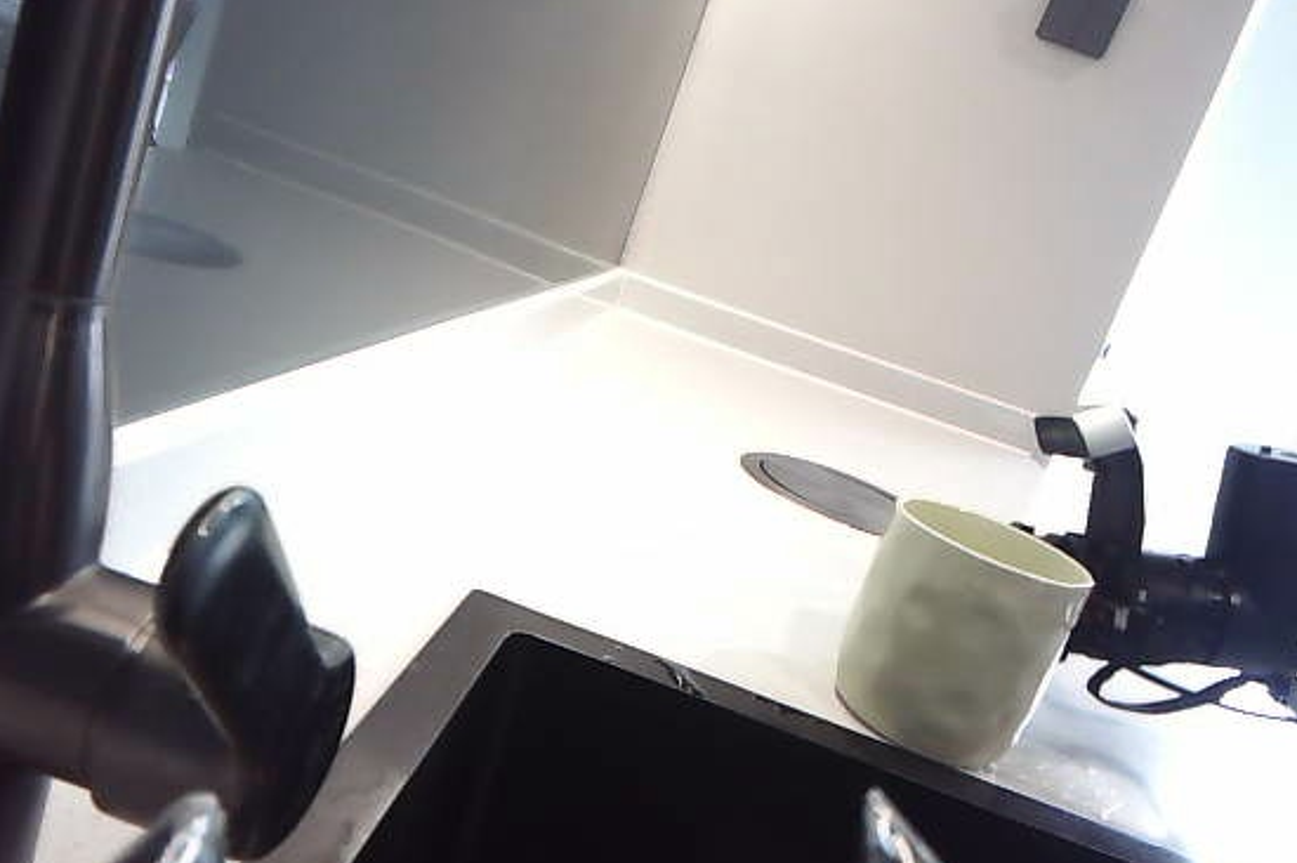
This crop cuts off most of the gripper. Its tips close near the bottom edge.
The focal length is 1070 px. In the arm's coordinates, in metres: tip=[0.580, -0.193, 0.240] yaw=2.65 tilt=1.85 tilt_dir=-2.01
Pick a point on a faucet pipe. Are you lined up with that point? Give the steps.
Faucet pipe: at (31, 314)
Spot straight below the gripper: below the image
Error right in the image: about -0.101 m
Error up in the image: about 0.101 m
Image right, in the arm's axes = (cos(yaw), sin(yaw)) = (cos(2.65), sin(2.65)) = (-0.882, 0.472)
Image up, in the arm's axes = (-sin(yaw), cos(yaw)) = (-0.472, -0.882)
Move = error right * image right + error up * image up = -0.101 * (-0.882, 0.472) + 0.101 * (-0.472, -0.882) = (0.041, -0.137) m
New position = tip + move = (0.580, -0.193) + (0.041, -0.137) = (0.621, -0.330) m
Distance to move = sqrt(0.041^2 + (-0.137)^2) = 0.143 m
Lined up (within 0.02 m)? 0.143 >= 0.02, so no
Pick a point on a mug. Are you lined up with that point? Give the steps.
Mug: at (963, 633)
Spot straight below the gripper: below the image
Error right in the image: about 0.174 m
Error up in the image: about 0.339 m
Image right, in the arm's axes = (cos(yaw), sin(yaw)) = (cos(2.65), sin(2.65)) = (-0.882, 0.472)
Image up, in the arm's axes = (-sin(yaw), cos(yaw)) = (-0.472, -0.882)
Move = error right * image right + error up * image up = 0.174 * (-0.882, 0.472) + 0.339 * (-0.472, -0.882) = (-0.313, -0.217) m
New position = tip + move = (0.580, -0.193) + (-0.313, -0.217) = (0.267, -0.410) m
Distance to move = sqrt((-0.313)^2 + (-0.217)^2) = 0.381 m
Lined up (within 0.02 m)? 0.381 >= 0.02, so no
